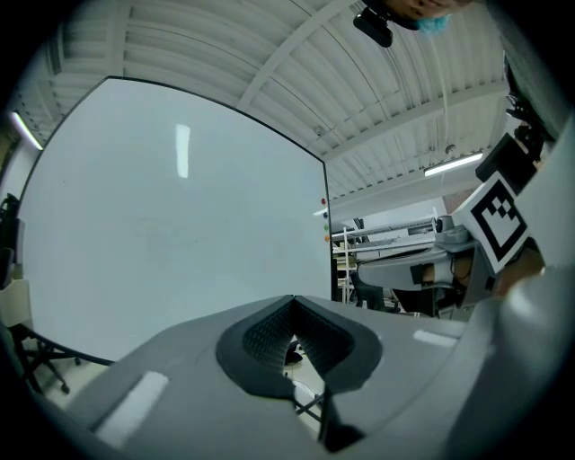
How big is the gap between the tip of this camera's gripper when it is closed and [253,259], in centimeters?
30.3

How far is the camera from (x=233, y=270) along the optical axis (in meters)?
0.34

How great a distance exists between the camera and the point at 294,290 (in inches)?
17.85

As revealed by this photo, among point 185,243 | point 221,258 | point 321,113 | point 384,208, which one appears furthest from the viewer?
point 384,208

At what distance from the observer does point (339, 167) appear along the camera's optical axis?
2.40m

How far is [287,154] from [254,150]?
0.541 feet

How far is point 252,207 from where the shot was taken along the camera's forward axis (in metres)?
0.42

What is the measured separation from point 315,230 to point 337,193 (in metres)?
3.13

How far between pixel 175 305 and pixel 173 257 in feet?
0.38

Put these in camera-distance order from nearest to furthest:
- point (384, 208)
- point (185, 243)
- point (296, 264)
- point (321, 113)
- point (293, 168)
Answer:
point (185, 243) → point (296, 264) → point (293, 168) → point (321, 113) → point (384, 208)

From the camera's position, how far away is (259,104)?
127.8cm

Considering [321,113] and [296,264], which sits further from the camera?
[321,113]

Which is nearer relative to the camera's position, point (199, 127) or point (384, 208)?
point (199, 127)

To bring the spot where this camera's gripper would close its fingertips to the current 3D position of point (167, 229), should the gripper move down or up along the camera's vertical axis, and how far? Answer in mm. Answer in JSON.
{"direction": "up", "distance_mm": 53}

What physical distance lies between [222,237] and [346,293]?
11.622 ft

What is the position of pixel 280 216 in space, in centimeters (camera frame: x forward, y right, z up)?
(48.1, -3.9, 4.7)

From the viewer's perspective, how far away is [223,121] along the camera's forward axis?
39.6cm

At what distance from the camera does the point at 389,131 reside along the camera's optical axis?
1.32m

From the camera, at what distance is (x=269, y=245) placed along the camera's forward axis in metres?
0.43

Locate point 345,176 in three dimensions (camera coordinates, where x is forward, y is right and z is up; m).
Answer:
(2.650, 1.131, 1.110)

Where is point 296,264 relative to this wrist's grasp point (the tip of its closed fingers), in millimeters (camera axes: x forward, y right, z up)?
(374, 11, -75)

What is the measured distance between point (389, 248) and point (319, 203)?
3427 millimetres

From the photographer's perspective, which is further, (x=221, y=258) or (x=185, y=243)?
(x=221, y=258)

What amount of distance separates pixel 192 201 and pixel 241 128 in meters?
0.36

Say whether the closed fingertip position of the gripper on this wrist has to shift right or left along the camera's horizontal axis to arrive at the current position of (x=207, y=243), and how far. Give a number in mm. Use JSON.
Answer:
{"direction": "left", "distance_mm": 223}

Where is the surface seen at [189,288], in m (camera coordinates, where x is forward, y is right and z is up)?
(0.263, -0.243, -0.142)

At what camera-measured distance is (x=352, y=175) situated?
8.523 ft
